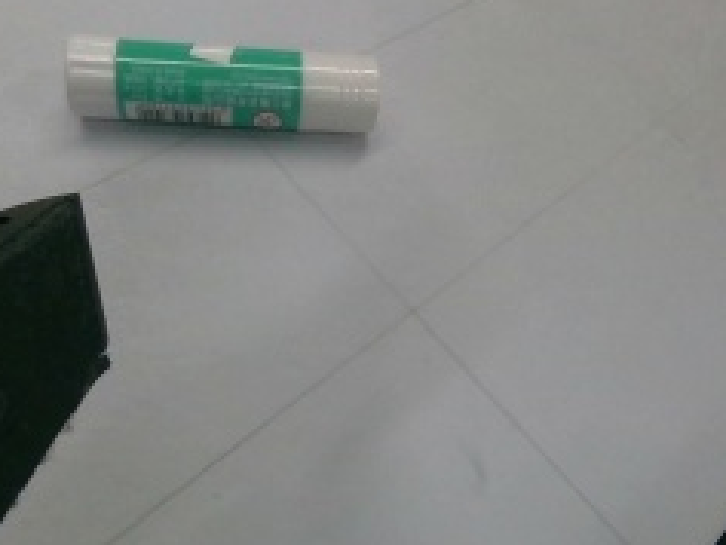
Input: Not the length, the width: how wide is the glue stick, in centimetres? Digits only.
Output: 2.5
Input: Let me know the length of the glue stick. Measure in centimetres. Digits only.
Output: 9.5
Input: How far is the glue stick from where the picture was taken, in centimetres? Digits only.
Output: 20.4
